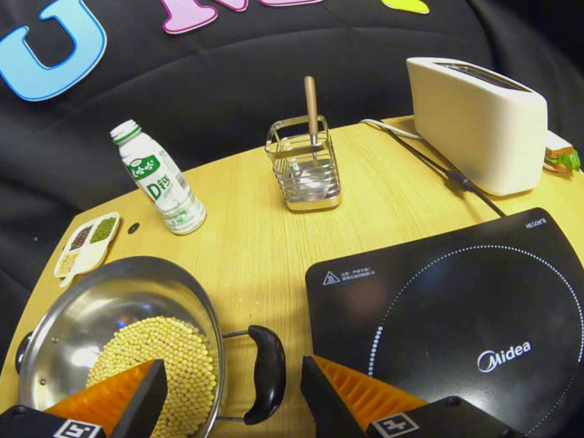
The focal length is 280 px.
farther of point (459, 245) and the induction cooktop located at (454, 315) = Point (459, 245).
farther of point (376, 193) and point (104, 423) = Point (376, 193).
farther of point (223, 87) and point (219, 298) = Point (223, 87).
